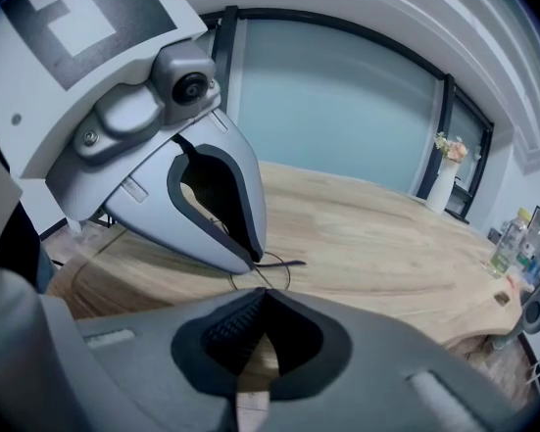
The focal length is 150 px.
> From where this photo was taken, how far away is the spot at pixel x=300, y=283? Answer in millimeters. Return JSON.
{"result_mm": 128}
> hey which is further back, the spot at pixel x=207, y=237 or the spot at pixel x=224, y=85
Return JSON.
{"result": "spot at pixel x=224, y=85"}
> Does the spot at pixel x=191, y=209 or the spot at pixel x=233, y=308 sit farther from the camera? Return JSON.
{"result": "spot at pixel x=191, y=209"}
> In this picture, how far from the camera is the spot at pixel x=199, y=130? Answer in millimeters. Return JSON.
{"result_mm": 96}
